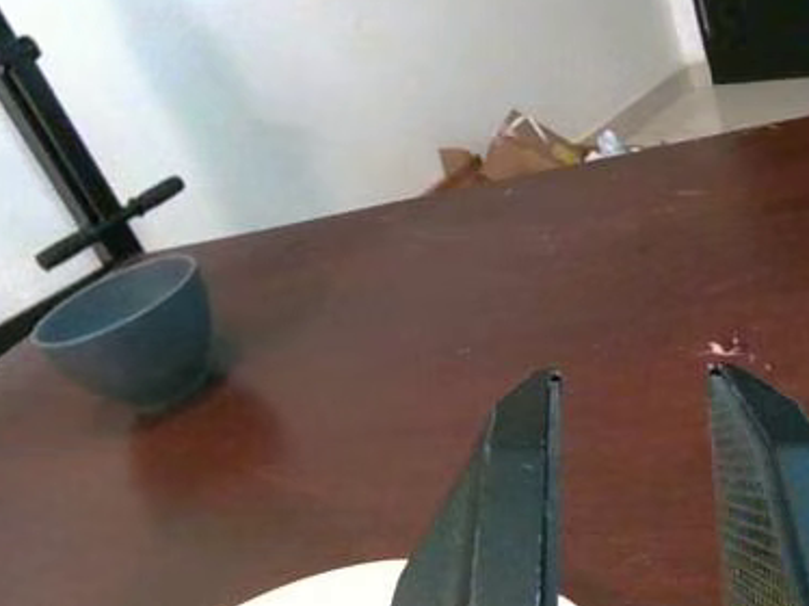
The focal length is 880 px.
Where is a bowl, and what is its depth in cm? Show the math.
Position in the image: (128, 336)
Edges: (68, 376), (209, 305)
Apparent size = sqrt((209 - 68)^2 + (376 - 305)^2) = 158 px
Physical size: about 8.3 cm
Distance from the camera = focal length * physical size / apparent size = 880 * 8.3 / 158 = 46.2 cm
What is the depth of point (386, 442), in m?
0.40
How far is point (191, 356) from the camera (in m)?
0.50
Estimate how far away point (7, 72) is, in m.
1.26
